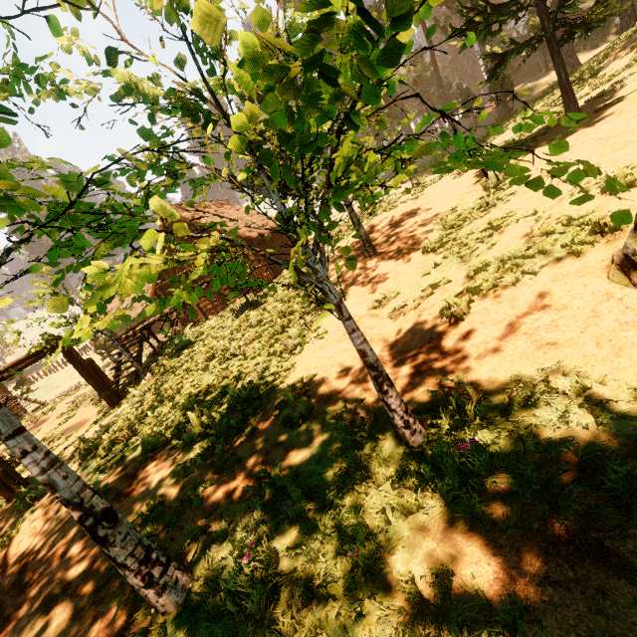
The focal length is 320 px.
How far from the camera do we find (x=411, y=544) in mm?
2818

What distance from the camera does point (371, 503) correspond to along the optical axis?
3416 millimetres

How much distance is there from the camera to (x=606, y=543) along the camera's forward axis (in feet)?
7.23

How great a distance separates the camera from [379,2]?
29.0 metres

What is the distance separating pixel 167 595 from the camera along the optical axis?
137 inches

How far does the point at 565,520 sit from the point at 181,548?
14.2 ft

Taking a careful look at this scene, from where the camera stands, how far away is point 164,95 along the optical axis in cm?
265

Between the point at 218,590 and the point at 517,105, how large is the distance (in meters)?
38.1

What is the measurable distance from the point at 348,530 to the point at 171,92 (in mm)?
4265

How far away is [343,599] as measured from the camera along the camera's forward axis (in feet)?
8.80

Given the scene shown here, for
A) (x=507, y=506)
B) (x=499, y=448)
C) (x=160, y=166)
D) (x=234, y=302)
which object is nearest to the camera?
(x=507, y=506)

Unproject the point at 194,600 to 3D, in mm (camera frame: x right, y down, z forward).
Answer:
(-1351, 3077, 3473)

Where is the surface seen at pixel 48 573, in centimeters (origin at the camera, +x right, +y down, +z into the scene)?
(-455, 430, 536)

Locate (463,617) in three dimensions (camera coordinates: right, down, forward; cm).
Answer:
(101, 209, 223)

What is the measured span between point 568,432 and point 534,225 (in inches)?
191

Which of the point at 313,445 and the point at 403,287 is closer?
the point at 313,445

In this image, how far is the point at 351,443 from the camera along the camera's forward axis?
4.55 metres

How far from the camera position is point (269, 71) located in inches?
48.1

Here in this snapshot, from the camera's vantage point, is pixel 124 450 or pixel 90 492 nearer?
pixel 90 492

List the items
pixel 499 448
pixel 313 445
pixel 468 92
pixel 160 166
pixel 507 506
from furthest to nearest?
pixel 468 92 → pixel 313 445 → pixel 160 166 → pixel 499 448 → pixel 507 506

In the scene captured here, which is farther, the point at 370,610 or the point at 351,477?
the point at 351,477

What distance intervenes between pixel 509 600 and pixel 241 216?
91.9 feet

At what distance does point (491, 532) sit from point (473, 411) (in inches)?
46.5
